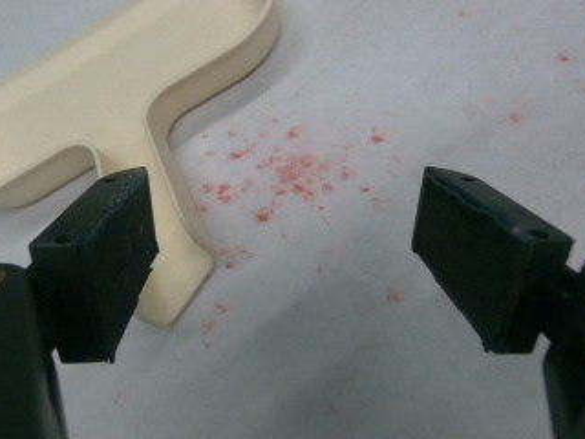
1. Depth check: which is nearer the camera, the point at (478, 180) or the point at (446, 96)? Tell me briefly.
Closer: the point at (478, 180)
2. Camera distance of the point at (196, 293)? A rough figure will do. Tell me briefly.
Roughly 140 mm from the viewpoint.
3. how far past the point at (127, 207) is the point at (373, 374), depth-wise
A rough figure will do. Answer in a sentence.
It's 28 mm farther away.
